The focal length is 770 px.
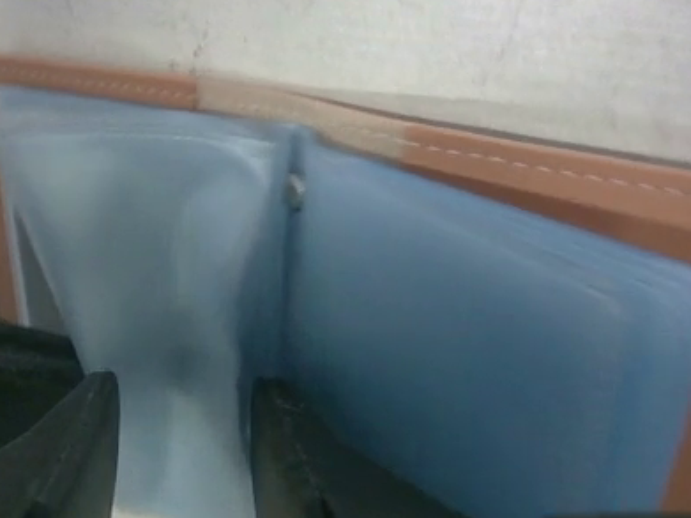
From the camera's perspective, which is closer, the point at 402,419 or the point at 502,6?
the point at 502,6

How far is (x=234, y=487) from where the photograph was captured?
0.509 feet

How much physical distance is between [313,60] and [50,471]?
0.252 ft

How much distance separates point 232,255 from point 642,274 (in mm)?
64

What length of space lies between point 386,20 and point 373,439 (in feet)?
0.231

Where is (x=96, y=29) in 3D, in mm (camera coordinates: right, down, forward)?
(-49, -45, 146)

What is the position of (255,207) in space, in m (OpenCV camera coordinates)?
(-0.016, -0.009, 0.133)

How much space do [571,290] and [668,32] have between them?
3.5 cm

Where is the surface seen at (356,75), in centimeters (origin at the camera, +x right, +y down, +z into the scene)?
(0.1, -2.9, 12.5)

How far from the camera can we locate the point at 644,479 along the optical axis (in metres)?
0.119

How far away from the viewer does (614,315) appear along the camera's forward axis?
0.374ft

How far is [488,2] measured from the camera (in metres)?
0.114

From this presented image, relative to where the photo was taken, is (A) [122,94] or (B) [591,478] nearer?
(B) [591,478]

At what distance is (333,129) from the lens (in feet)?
0.427

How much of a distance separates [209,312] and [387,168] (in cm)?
4.2

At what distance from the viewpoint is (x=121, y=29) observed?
143 mm

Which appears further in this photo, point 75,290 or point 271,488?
point 75,290

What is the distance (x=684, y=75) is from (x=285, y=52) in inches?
2.28

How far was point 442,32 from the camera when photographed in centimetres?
11.8

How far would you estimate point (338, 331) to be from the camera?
0.448 ft

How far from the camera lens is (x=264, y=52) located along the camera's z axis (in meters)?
0.131
